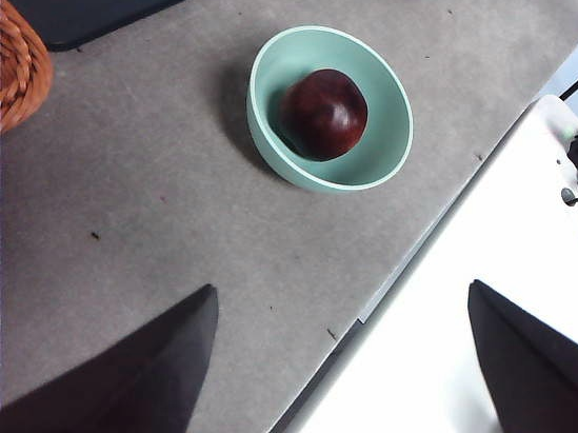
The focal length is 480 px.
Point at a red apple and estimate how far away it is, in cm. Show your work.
Position in the image: (323, 109)
Endpoints: (286, 141), (359, 92)
Span in the image = sqrt((359 - 286)^2 + (141 - 92)^2) = 88 px
Actual span ≈ 6.2 cm
Depth = focal length * actual span / span in the image = 480 * 6.2 / 88 = 33.8 cm
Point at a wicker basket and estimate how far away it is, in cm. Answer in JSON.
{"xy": [26, 72], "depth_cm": 22.9}
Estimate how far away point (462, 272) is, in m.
0.39
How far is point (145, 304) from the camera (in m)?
0.28
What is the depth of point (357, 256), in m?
0.35
